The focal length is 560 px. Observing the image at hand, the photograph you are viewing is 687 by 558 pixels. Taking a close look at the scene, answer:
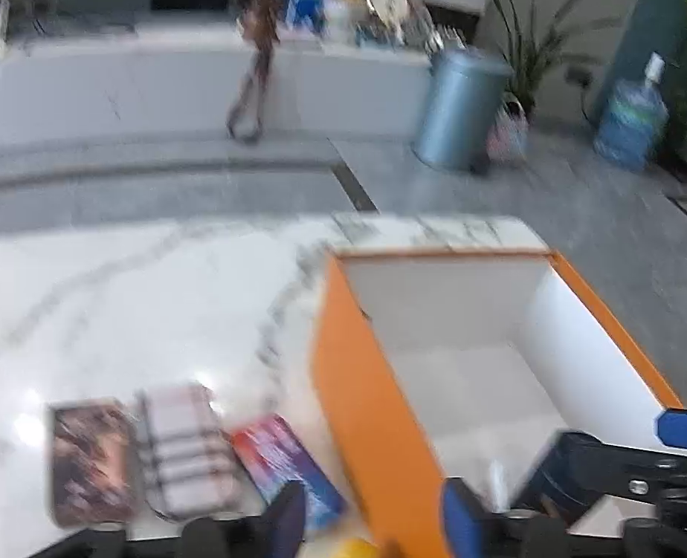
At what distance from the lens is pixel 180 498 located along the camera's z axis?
0.317m

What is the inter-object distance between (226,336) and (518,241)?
16.13 inches

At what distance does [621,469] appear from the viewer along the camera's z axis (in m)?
0.180

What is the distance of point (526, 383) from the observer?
1.579ft

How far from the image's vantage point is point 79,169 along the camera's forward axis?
1.421 metres

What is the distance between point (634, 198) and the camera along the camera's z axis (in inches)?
81.82

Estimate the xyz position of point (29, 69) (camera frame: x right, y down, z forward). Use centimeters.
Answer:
(-89.4, -63.1, 133.3)

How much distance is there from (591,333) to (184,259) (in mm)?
383

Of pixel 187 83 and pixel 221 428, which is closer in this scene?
pixel 221 428

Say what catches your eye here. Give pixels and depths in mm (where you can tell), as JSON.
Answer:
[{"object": "dark patterned case", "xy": [91, 462], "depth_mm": 319}, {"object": "striped pink case", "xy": [184, 450], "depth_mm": 344}, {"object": "water bottle", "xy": [631, 120]}, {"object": "grey bin", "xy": [460, 110], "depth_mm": 1675}]

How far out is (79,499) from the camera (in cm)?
29.6

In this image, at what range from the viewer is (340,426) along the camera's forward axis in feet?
1.258

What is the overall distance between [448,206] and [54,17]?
139.7 cm

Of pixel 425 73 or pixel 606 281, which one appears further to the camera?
pixel 425 73

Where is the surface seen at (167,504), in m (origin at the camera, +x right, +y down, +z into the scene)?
(-0.112, 0.136, 0.313)

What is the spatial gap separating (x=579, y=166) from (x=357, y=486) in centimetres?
216.7

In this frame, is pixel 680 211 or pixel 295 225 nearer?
pixel 295 225

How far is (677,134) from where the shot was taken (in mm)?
2406
